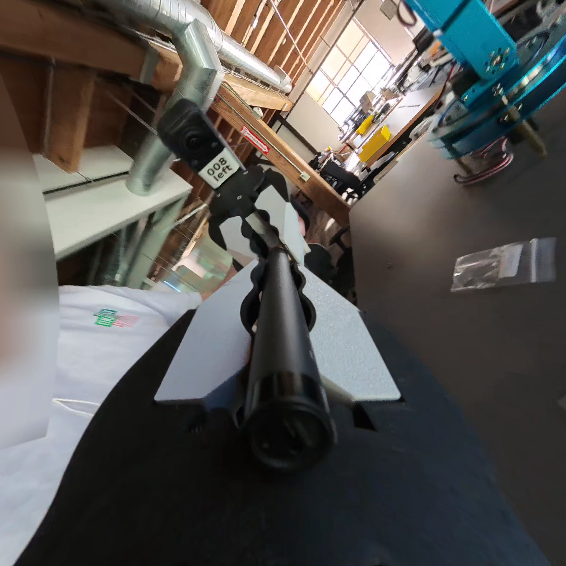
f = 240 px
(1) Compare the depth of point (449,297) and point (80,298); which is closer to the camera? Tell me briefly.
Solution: Point (449,297) is closer to the camera.
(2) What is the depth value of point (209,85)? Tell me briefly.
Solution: Around 94.9 inches.
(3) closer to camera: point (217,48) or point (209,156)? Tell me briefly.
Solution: Point (209,156) is in front.
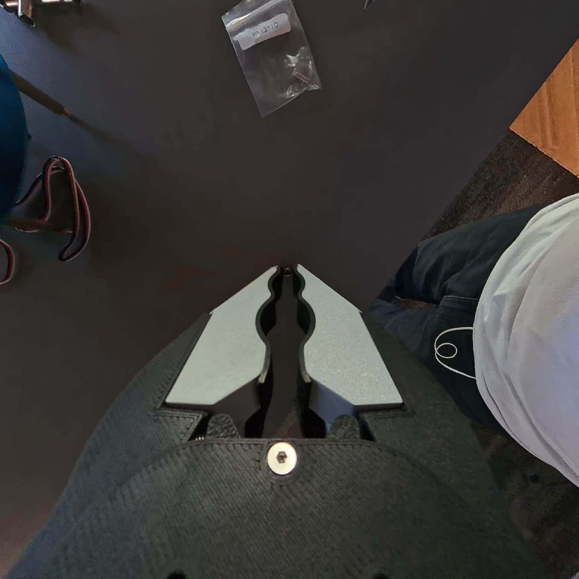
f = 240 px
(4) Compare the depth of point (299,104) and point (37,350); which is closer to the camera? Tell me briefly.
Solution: Point (299,104) is closer to the camera.
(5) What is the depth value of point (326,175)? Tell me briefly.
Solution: Around 5.8 inches.
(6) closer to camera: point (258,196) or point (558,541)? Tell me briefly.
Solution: Point (258,196) is in front.
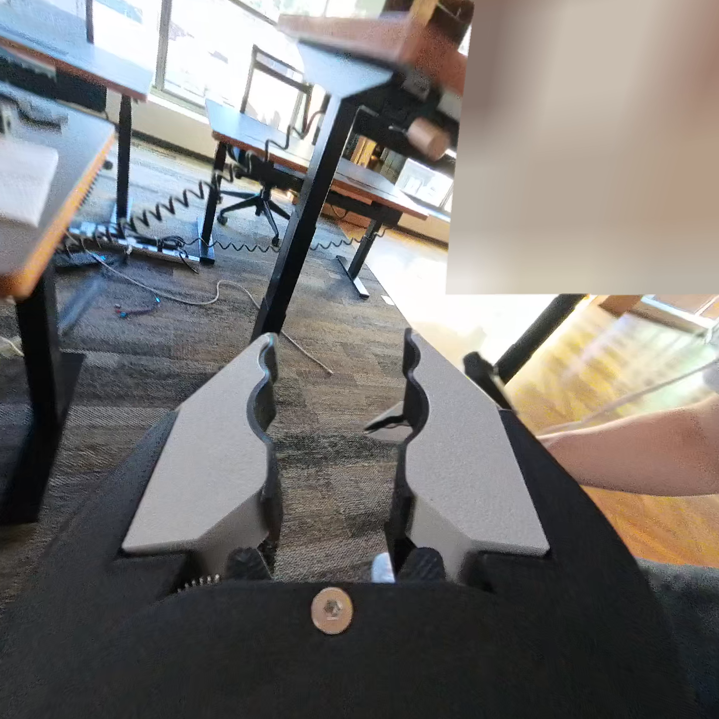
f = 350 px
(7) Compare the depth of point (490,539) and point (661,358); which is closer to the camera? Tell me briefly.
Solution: Point (490,539) is closer to the camera.
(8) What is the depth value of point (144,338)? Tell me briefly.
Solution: Around 51.4 inches.
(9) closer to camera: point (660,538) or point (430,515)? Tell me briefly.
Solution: Point (430,515) is in front.
